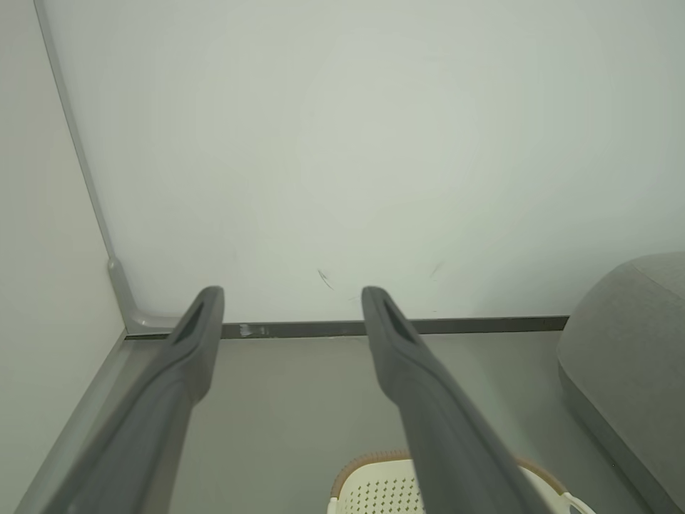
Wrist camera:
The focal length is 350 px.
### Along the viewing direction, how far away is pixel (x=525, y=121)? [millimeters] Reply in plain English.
754mm from the camera.

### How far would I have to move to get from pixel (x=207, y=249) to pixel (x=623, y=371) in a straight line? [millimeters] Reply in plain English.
That's roughly 837mm.

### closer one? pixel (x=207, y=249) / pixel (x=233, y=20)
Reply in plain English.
Pixel (x=233, y=20), it seems.

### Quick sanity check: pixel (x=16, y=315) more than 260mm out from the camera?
yep

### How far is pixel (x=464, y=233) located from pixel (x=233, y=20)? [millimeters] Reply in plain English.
662mm or so.

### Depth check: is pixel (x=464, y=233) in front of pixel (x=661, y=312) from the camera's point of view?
nope

